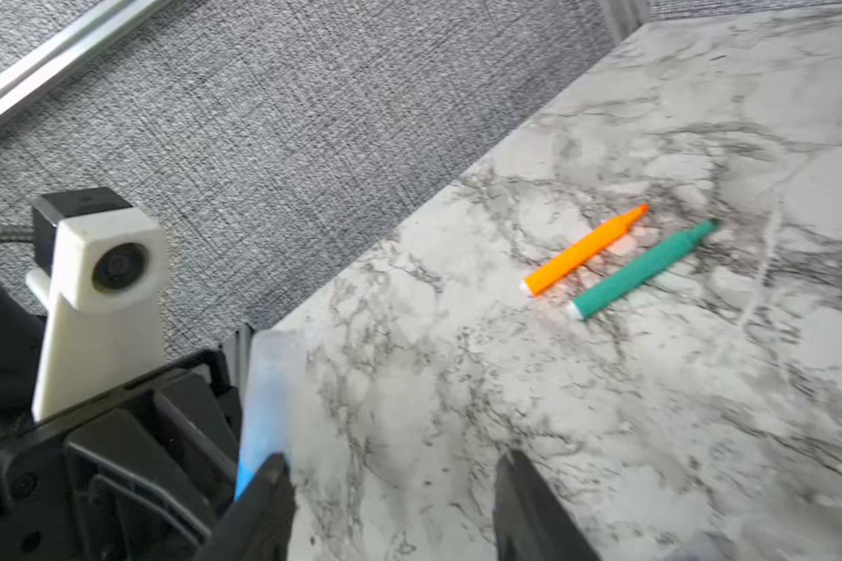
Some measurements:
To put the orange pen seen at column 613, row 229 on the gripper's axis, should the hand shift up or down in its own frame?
Down.

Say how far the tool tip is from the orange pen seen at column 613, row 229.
340 millimeters.

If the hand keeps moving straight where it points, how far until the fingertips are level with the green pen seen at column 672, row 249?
228 millimeters.

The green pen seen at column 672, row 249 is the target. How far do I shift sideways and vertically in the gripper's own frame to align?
Right: 196 millimeters and down: 76 millimeters.

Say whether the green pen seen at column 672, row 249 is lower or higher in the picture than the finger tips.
Higher.

